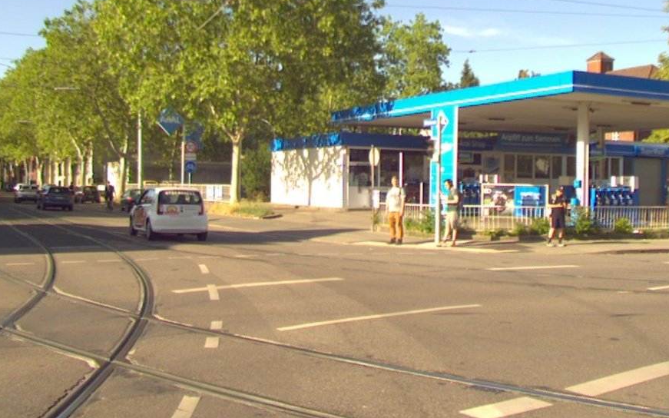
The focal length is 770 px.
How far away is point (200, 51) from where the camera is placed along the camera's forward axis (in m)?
38.4

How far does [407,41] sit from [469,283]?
67.0 metres

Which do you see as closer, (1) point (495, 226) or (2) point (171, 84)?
(1) point (495, 226)

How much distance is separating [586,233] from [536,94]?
5948 mm

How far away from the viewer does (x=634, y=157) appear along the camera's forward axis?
162 ft

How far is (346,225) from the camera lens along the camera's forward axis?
98.2 feet

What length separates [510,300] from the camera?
31.6ft

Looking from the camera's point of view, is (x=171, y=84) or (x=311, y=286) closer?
(x=311, y=286)

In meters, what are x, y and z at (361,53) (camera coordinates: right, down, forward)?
(1.35, -7.55, 37.89)

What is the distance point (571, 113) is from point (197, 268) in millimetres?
24537

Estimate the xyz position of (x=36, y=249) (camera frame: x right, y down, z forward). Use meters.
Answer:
(-6.61, 0.85, 16.98)

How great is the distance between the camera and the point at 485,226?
892 inches

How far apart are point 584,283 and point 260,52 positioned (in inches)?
1169

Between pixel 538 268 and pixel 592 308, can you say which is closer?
pixel 592 308

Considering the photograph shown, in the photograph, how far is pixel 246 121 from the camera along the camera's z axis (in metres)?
37.3

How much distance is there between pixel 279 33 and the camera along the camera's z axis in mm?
32871

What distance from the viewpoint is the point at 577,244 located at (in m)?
20.8

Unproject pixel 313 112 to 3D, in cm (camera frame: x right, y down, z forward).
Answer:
(-214, -950, 7738)

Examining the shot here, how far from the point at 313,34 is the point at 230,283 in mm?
26035

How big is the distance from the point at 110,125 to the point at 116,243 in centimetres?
4025

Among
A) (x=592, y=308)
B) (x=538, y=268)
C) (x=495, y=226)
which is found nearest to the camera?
(x=592, y=308)

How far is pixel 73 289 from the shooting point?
10264mm

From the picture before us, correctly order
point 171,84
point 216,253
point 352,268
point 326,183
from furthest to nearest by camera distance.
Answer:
point 326,183 → point 171,84 → point 216,253 → point 352,268
